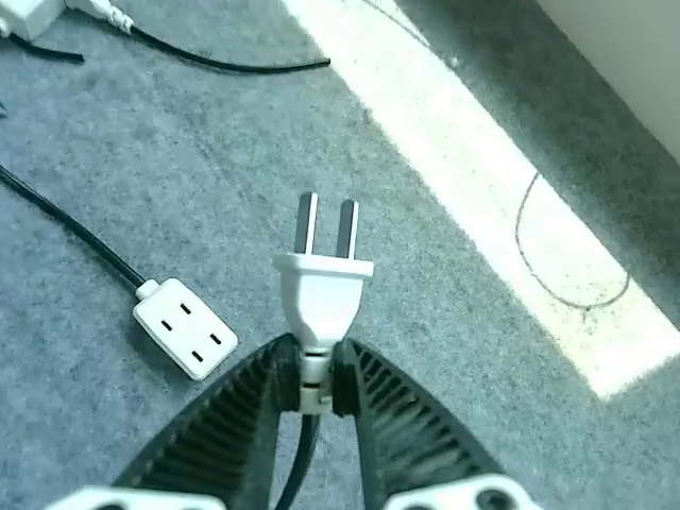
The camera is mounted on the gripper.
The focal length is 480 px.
Check the length of the white outlet socket. Answer in mm.
Answer: 58 millimetres
How far is the white two-prong plug located at column 323, row 282 to the white outlet socket located at column 185, row 328, in mm?
Answer: 138 millimetres
What's the camera's distance to the white outlet socket, in mm?
Answer: 239 millimetres
